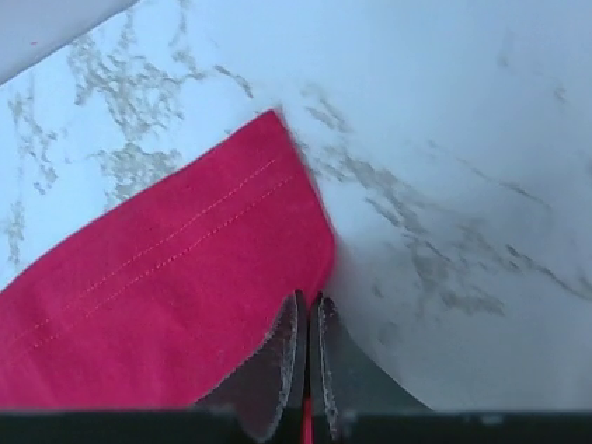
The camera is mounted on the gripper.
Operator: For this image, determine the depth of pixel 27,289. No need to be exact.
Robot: 21 centimeters
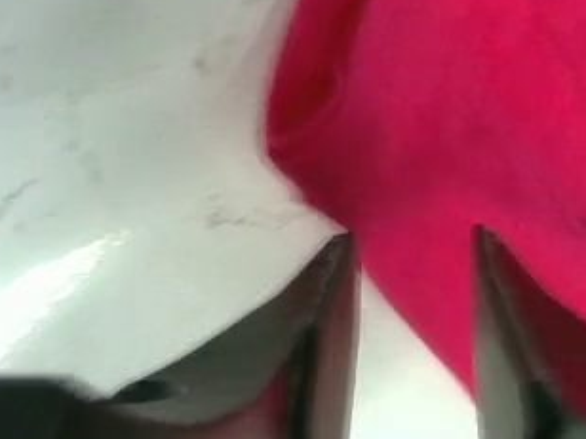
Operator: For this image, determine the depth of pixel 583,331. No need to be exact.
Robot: 9 centimeters
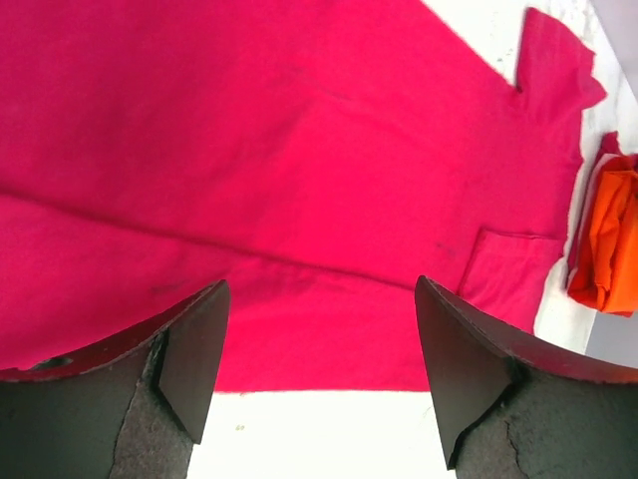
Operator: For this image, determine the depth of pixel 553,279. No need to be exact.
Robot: 57 centimeters
